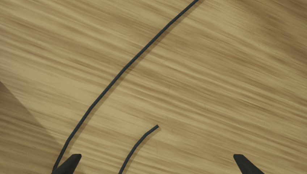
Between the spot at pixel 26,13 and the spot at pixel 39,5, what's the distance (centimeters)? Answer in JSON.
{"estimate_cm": 1.9}

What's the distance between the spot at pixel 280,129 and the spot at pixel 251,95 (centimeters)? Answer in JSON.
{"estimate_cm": 6.5}

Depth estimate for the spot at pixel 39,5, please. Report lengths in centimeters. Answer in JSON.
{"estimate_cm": 18.7}

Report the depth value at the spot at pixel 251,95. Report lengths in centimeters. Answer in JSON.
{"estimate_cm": 21.2}

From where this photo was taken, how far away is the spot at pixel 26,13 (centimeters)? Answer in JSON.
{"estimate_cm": 18.5}

